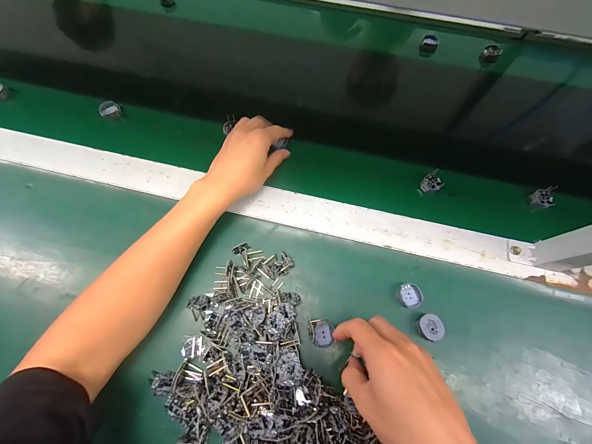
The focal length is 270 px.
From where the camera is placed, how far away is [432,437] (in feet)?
0.63

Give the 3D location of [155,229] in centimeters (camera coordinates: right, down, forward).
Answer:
(-15.5, 0.8, 30.1)

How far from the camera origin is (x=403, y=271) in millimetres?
343

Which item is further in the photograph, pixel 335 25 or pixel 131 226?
pixel 335 25

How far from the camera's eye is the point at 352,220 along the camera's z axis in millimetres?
365

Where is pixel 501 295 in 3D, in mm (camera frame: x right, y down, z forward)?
(251, 90, 332)

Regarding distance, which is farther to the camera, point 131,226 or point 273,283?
point 131,226

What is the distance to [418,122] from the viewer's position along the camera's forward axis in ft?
2.77

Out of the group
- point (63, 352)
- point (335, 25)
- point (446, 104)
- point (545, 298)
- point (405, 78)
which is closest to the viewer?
point (63, 352)

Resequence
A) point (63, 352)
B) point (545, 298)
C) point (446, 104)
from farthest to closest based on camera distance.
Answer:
point (446, 104) → point (545, 298) → point (63, 352)

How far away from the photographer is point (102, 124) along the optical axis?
1.490 ft

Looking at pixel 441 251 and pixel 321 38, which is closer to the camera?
pixel 441 251

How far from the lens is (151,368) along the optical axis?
306 millimetres

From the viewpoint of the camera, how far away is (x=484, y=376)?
303 mm

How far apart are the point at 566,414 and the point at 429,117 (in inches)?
29.57

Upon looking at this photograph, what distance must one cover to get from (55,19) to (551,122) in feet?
5.46

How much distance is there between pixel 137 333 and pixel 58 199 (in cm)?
24.1

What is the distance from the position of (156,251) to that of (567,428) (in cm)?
46.7

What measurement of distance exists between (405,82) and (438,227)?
2.295 ft

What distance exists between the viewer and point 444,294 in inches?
13.13

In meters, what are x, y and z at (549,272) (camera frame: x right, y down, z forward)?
(0.321, 0.064, 0.344)

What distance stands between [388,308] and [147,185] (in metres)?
0.36

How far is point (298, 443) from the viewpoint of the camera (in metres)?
0.27
